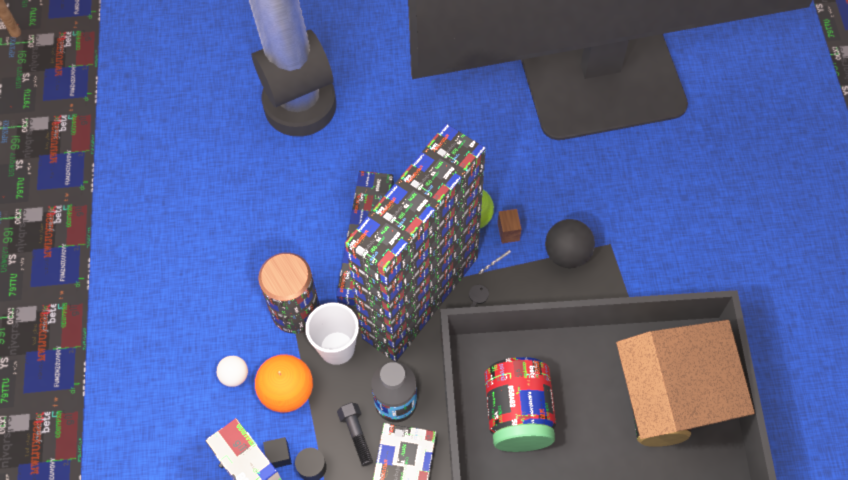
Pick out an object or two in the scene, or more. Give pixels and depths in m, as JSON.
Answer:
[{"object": "cup", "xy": [333, 332], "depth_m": 1.449}, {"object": "block", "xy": [509, 226], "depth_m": 1.480}]

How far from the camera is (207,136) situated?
1.591 meters

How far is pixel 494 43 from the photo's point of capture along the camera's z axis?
1469 mm

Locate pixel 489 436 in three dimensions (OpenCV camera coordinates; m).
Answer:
(0.083, 0.250, 1.387)

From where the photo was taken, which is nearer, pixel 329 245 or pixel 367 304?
pixel 367 304

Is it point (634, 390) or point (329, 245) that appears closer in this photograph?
point (634, 390)

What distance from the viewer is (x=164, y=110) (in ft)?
5.289

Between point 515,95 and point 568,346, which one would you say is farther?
point 515,95

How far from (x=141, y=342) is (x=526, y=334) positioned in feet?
1.681

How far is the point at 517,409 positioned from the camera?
1318 mm

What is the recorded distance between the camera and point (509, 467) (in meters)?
1.369

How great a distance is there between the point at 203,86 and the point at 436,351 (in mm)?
545

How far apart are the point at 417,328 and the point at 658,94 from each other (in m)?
0.512

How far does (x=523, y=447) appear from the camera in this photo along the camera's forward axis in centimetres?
135.5

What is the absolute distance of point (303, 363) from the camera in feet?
4.544

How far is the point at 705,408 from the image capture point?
127.3cm

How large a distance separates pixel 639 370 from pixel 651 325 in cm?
18.3

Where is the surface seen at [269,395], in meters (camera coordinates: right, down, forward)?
(-0.192, 0.194, 1.358)
